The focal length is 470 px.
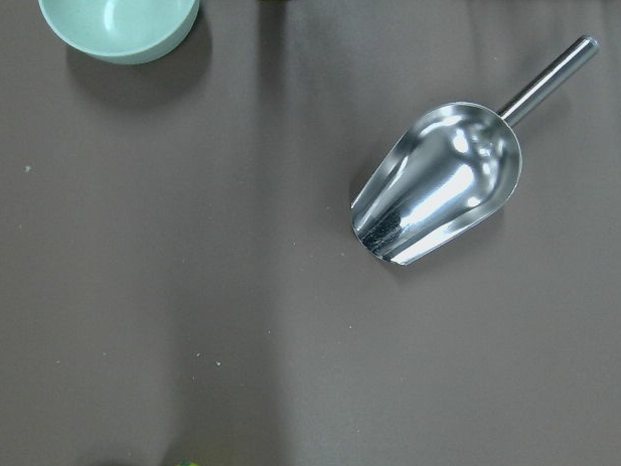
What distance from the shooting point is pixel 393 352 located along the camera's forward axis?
398mm

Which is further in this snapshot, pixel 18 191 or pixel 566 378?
pixel 18 191

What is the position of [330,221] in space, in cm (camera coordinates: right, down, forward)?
(1.8, -1.0, 40.9)

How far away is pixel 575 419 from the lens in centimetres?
38.8

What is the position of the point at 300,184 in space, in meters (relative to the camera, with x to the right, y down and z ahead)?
(-0.009, -0.043, 0.413)

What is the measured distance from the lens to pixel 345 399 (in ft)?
1.30

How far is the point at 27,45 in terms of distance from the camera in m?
0.43

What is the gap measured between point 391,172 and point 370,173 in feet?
0.10

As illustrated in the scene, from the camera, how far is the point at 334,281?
0.41 metres

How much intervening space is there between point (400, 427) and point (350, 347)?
7.7cm

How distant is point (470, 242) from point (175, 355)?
0.899 ft

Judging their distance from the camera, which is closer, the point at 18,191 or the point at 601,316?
the point at 601,316

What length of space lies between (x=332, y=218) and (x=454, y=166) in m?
0.11

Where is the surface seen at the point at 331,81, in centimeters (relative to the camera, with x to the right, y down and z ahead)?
(1.9, -13.8, 42.0)

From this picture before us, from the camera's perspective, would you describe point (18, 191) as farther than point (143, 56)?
Yes

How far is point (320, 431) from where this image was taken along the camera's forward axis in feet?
1.29

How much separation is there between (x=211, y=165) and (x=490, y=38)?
276 millimetres

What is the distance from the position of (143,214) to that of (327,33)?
9.21 inches

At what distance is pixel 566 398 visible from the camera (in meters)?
0.39

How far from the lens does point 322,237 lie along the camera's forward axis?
1.340 feet

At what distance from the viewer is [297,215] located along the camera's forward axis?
1.348 feet
